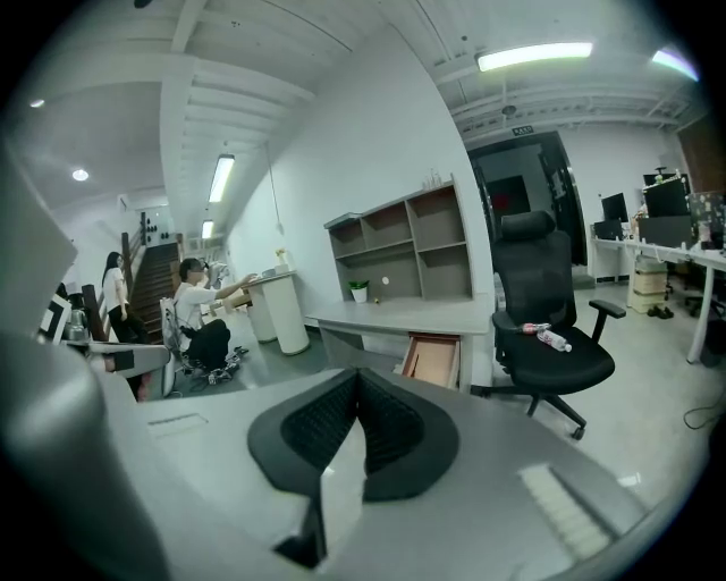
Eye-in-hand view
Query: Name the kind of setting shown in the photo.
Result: An indoor office
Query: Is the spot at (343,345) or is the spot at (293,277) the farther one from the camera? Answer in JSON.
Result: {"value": "spot at (293,277)"}
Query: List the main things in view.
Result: A black office chair, a desk with shelves, a small potted plant, bottles, computer monitors, a staircase and two people are in view.
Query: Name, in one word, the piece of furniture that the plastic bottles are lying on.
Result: Chair
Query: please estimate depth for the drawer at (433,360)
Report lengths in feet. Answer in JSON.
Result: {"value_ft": 2.1}
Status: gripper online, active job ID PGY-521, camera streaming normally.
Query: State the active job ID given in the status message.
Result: The active job ID is PGY-521.
